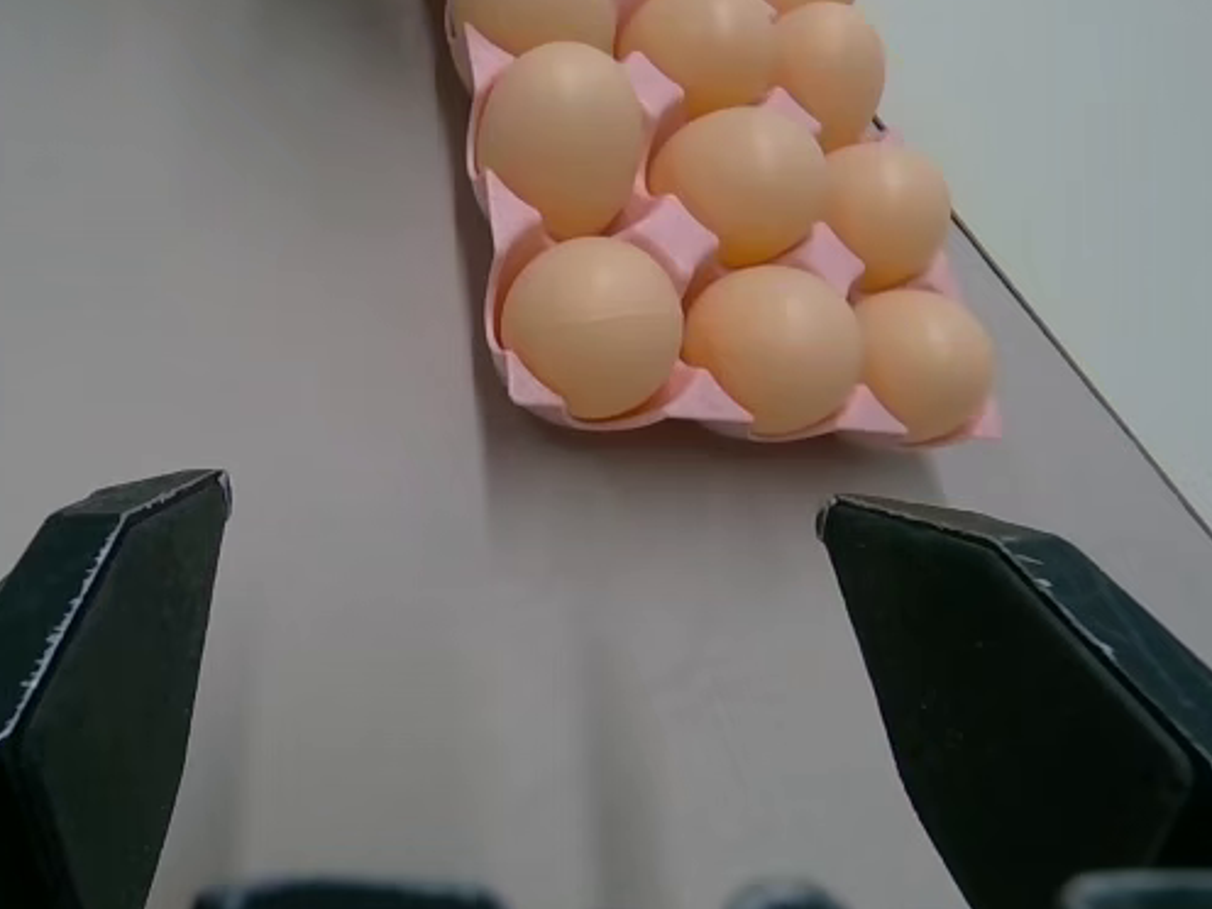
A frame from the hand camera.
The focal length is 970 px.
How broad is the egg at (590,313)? Approximately 3.7 cm.
